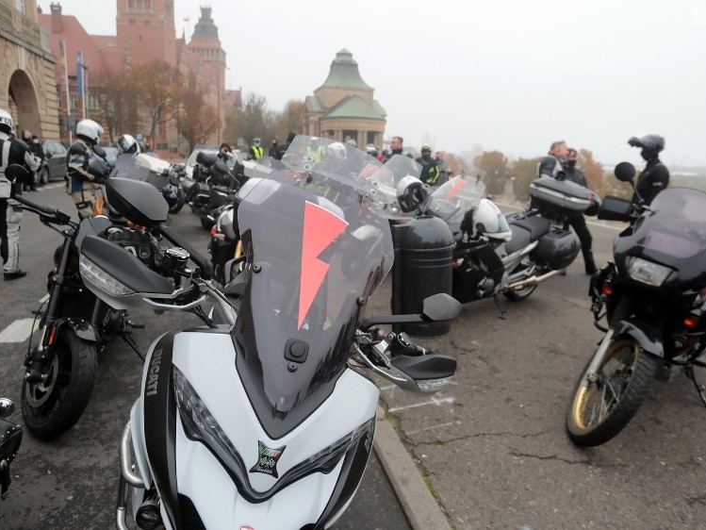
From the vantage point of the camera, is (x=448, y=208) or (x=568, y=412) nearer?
(x=568, y=412)

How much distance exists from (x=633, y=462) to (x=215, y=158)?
9.34m

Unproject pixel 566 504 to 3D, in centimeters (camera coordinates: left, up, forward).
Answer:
(-117, -130, 280)

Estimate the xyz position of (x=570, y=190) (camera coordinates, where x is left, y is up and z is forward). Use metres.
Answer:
(-2.63, 0.91, 6.21)

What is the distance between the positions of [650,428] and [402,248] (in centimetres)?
225

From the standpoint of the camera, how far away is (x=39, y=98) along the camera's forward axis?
3159 centimetres

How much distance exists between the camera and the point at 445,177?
12.9m

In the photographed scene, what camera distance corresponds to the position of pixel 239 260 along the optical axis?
268cm

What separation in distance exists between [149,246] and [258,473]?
92.1 inches

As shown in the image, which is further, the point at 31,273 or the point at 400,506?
the point at 31,273

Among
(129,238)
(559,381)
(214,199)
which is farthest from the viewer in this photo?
(214,199)

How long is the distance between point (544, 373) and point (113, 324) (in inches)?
135

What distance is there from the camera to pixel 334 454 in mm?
1488

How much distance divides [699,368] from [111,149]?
2090 cm

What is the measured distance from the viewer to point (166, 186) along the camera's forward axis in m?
9.49

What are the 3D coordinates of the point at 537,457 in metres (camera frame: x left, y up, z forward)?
(-1.15, -1.20, 3.20)

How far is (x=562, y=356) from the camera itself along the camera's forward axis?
4.80 meters

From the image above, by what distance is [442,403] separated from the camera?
12.6 feet

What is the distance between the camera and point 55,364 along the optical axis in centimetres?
294

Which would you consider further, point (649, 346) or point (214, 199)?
point (214, 199)

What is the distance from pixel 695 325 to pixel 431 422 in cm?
183

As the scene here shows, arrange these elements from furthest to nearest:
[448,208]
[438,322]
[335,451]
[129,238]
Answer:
[448,208]
[129,238]
[438,322]
[335,451]

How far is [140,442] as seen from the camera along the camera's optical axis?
156cm
